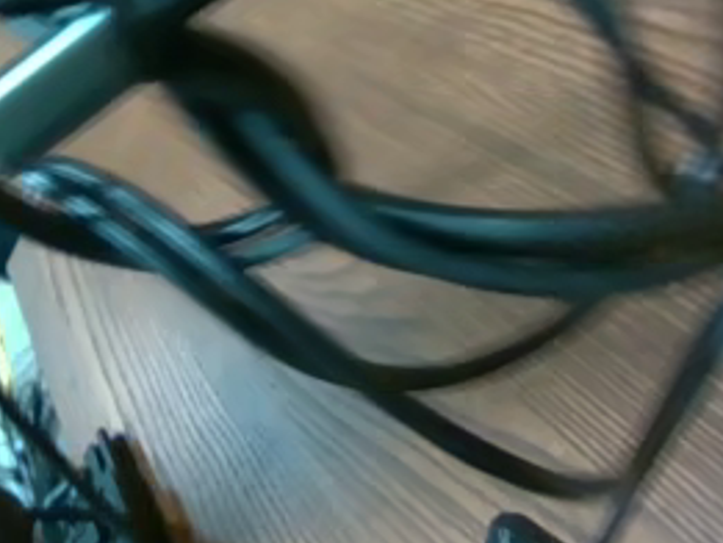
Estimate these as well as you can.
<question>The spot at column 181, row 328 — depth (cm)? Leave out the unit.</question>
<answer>60.0</answer>
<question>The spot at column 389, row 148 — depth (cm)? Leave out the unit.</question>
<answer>49.5</answer>
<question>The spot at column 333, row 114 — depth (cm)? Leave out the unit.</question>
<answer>54.7</answer>
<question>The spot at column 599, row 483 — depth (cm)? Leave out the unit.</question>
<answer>34.5</answer>
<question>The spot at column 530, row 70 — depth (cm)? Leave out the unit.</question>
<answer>43.6</answer>
